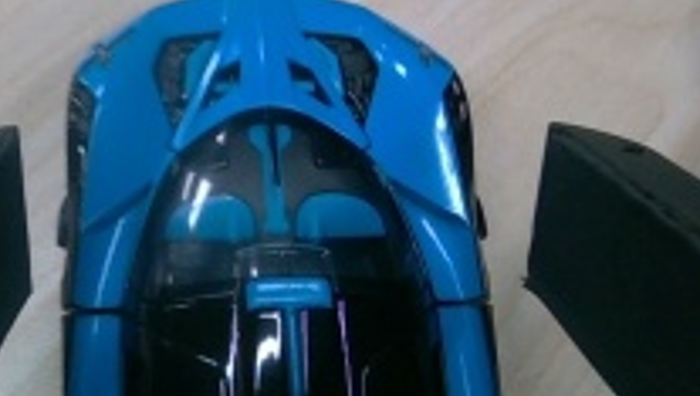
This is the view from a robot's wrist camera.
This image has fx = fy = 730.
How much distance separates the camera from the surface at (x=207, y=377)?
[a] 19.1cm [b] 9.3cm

[b] 9.3cm

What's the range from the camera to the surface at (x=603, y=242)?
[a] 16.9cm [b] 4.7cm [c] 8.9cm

[c] 8.9cm

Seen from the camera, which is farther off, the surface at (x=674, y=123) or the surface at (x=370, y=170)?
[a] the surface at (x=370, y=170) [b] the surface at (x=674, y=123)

[b] the surface at (x=674, y=123)

